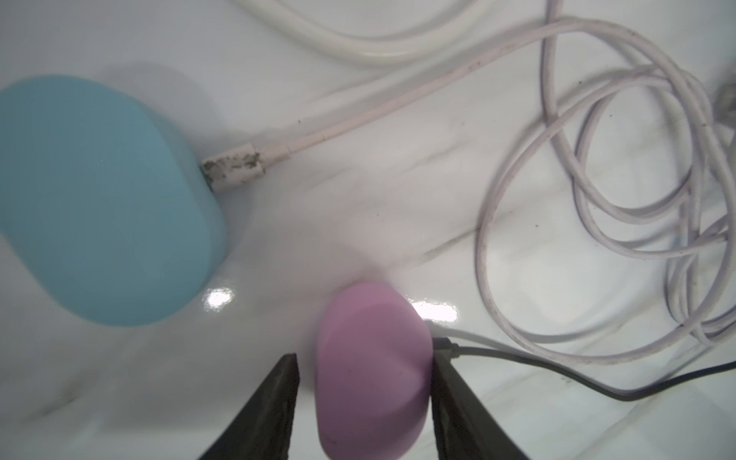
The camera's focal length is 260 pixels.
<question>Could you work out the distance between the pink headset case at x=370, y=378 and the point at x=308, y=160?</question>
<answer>71 mm</answer>
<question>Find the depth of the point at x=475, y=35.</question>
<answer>99 mm</answer>
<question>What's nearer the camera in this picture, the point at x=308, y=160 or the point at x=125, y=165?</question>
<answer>The point at x=125, y=165</answer>
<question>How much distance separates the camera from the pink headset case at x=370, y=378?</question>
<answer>80 mm</answer>
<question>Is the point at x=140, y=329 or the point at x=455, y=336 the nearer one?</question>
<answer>The point at x=140, y=329</answer>
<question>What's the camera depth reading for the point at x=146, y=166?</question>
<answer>62 mm</answer>
